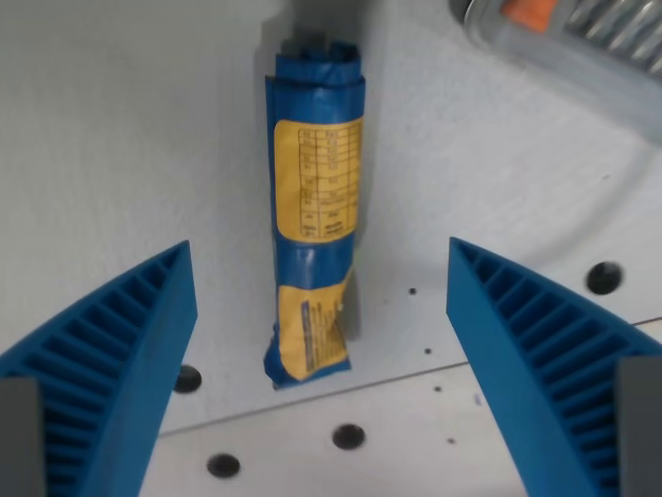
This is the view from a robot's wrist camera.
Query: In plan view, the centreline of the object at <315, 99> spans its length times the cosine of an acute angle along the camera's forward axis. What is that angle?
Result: 6°
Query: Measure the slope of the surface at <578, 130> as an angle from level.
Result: 0°
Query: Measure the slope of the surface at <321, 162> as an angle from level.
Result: 1°
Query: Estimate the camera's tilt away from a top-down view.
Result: 27°
